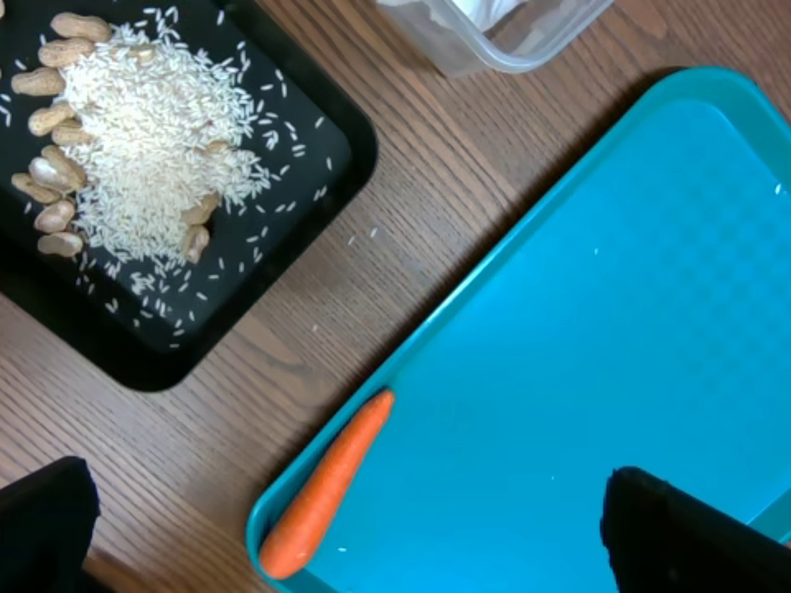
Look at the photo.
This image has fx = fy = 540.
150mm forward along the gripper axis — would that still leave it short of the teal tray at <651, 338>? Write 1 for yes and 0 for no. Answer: 1
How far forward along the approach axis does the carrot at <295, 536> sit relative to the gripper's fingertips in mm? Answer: 155
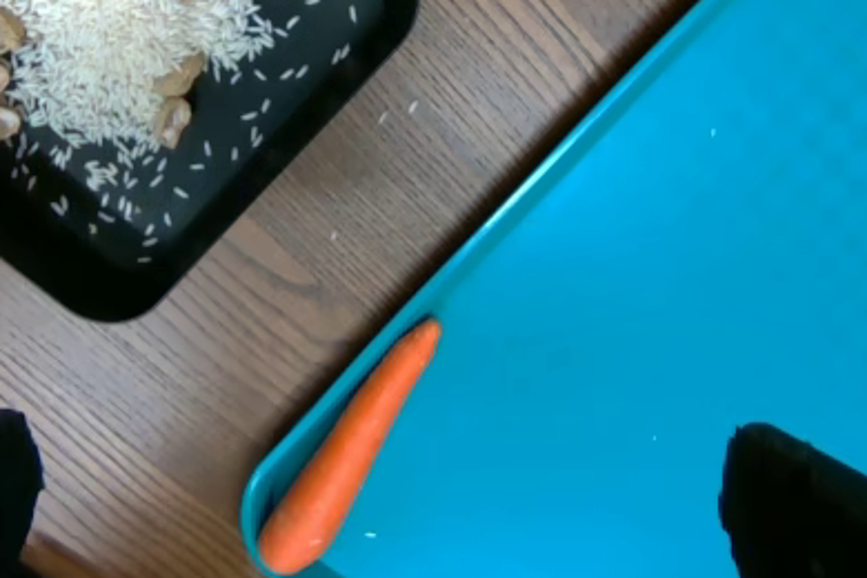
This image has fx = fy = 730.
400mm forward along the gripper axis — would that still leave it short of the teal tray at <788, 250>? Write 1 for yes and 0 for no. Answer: 0
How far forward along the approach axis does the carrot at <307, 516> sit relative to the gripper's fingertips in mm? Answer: 154
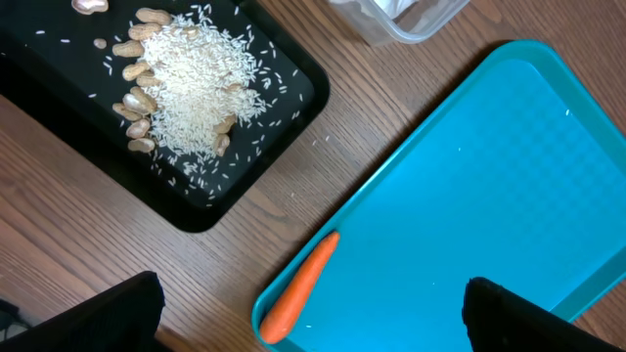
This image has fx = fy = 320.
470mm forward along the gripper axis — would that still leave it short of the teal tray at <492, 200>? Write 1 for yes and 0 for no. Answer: 0
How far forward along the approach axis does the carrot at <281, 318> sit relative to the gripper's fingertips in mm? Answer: 155
